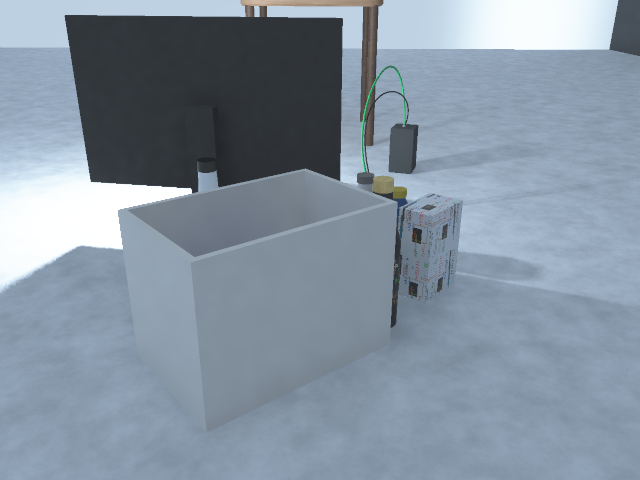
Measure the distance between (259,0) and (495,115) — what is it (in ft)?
3.723

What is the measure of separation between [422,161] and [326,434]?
122.1 centimetres

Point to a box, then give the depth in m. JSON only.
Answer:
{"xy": [428, 245], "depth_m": 0.933}

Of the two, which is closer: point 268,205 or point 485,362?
point 485,362

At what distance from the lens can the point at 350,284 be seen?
76.6 centimetres

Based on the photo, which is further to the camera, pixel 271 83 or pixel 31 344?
pixel 271 83

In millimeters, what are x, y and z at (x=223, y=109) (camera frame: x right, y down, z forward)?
(-178, -241, 1086)

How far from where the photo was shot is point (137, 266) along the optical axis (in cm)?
73.8

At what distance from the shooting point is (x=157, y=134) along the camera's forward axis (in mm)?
1131

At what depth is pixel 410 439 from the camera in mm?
679

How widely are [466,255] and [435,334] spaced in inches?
12.09

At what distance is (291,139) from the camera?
3.552 feet

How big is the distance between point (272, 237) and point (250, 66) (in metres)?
0.494

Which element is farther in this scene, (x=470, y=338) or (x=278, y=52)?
(x=278, y=52)

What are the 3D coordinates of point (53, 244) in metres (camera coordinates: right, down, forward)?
(-0.541, 0.009, 1.195)

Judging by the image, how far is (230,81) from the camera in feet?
3.488

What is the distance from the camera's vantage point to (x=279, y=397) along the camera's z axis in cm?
74.8

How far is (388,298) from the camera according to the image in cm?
82.6
